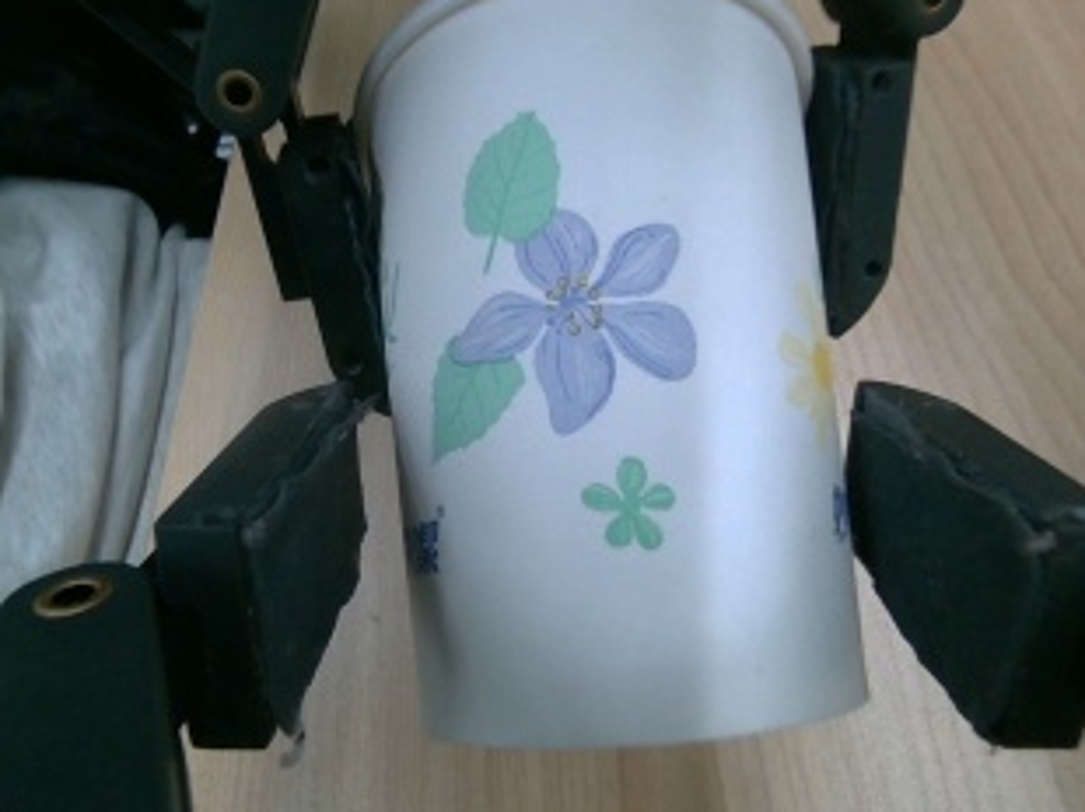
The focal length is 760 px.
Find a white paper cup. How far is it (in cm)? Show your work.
Pixel: (582, 103)
Opposite edges: (391, 375), (823, 337)
Apparent size = √((823 - 391)² + (375 - 337)²) = 434 px
Real size ≈ 4.6 cm
Distance from the camera = focal length × real size / apparent size = 760 × 4.6 / 434 = 8.1 cm
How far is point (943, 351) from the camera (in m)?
0.20
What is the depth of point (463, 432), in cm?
7.5
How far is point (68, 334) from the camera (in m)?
0.22
